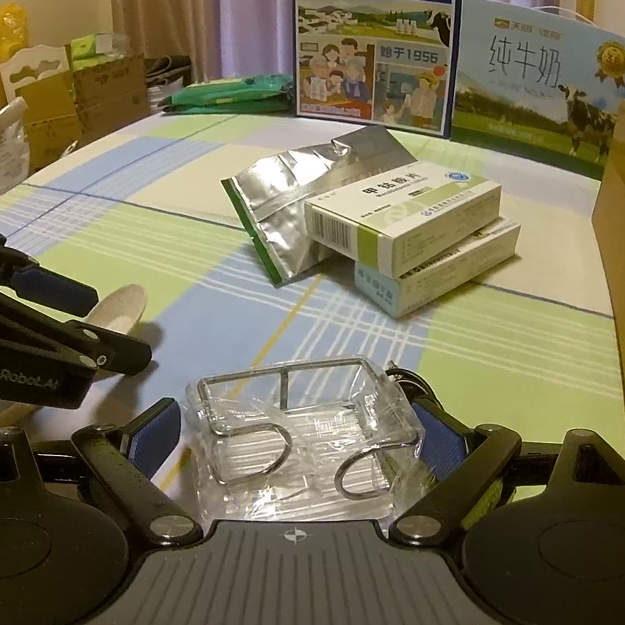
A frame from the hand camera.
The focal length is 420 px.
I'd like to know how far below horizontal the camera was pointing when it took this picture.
41°
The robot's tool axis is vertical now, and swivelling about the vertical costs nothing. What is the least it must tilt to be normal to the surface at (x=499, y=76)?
89°
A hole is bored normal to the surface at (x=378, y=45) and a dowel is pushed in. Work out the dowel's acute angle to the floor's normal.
90°
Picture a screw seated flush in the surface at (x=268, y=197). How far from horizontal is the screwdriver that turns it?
48°
